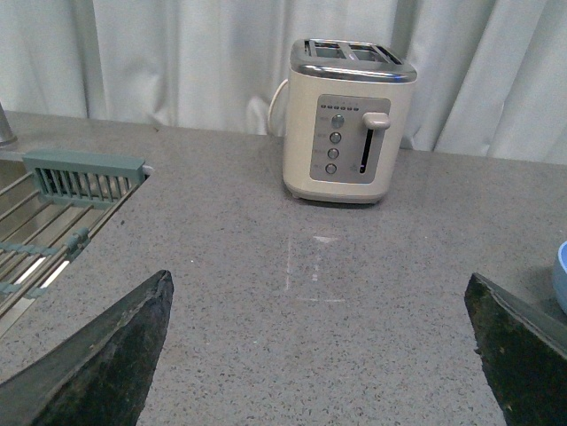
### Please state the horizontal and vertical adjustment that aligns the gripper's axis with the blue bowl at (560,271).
It's 0.260 m right and 0.148 m down in the gripper's frame.

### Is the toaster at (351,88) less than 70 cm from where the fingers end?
yes

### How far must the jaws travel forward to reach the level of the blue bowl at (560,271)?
Approx. 0.190 m.

